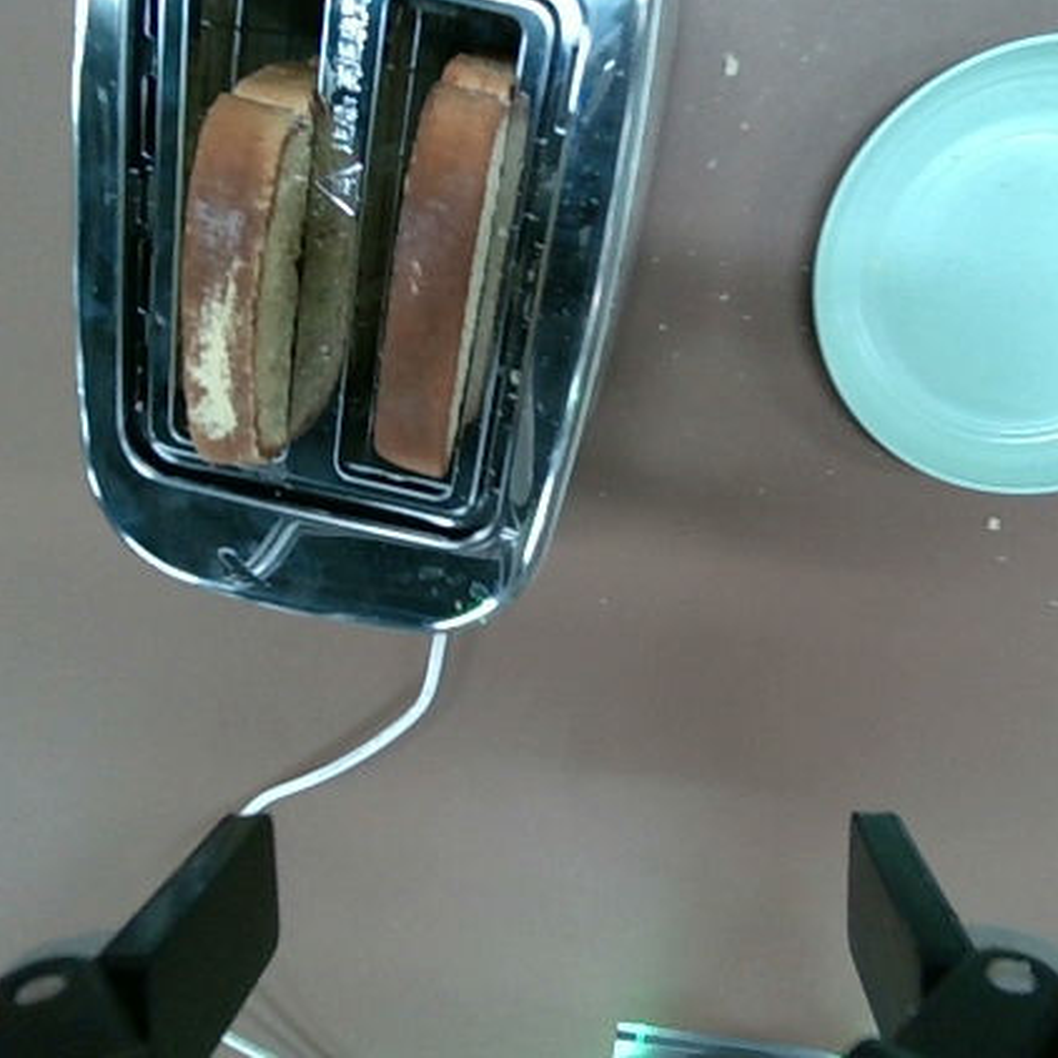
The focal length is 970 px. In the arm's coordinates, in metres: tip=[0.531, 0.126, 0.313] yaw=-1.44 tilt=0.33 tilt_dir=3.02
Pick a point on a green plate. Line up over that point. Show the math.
Green plate: at (1051, 259)
Going straight down, the gripper lands at: (659, 327)
Gap right in the image ~ 0.176 m
Gap up in the image ~ 0.032 m
Image right, in the arm's axes = (cos(yaw), sin(yaw)) = (cos(-1.44), sin(-1.44)) = (0.130, -0.991)
Image up, in the arm's axes = (-sin(yaw), cos(yaw)) = (0.991, 0.130)
Move = gap right * image right + gap up * image up = 0.176 * (0.130, -0.991) + 0.032 * (0.991, 0.130) = (0.055, -0.170) m
New position = tip + move = (0.531, 0.126) + (0.055, -0.170) = (0.586, -0.044) m
Length of the move = sqrt(0.055**2 + (-0.170)**2) = 0.179 m
Lined up before the move (within 0.02 m)? 0.179 >= 0.02, so no
